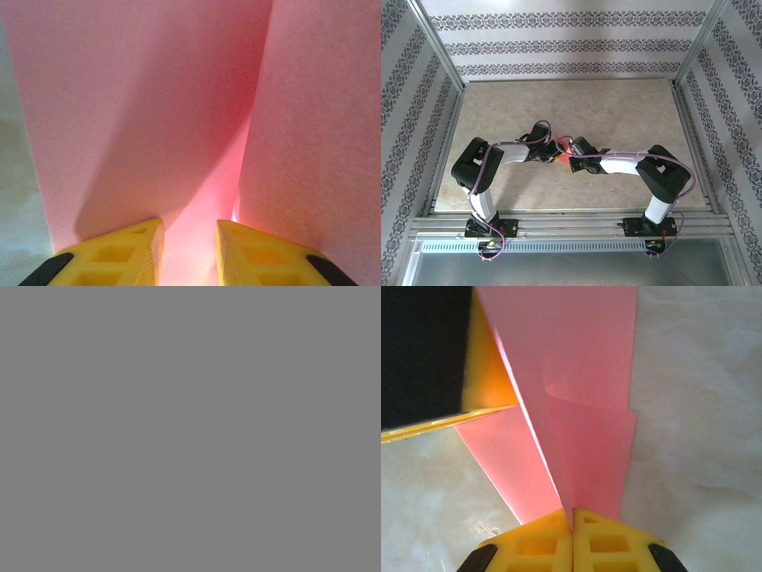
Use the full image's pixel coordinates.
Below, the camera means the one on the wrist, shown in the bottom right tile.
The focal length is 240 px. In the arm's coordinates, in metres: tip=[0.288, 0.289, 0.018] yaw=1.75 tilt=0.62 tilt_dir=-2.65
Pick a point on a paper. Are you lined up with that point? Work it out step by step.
Paper: at (583, 405)
Where the gripper would land if lowered straight down: (577, 515)
Gap right in the image ≈ 0.004 m
Gap up in the image ≈ 0.048 m
Image right, in the arm's axes = (cos(yaw), sin(yaw)) = (cos(1.75), sin(1.75)) = (-0.178, 0.984)
Image up, in the arm's axes = (-sin(yaw), cos(yaw)) = (-0.984, -0.178)
Move = gap right × image right + gap up × image up = 0.004 × (-0.178, 0.984) + 0.048 × (-0.984, -0.178) = (-0.048, -0.005) m
New position = tip + move = (0.288, 0.289) + (-0.048, -0.005) = (0.240, 0.284) m
Length of the move = √((-0.048)² + (-0.005)²) = 0.048 m
Lined up (within 0.02 m)? 0.048 ≥ 0.02, so no
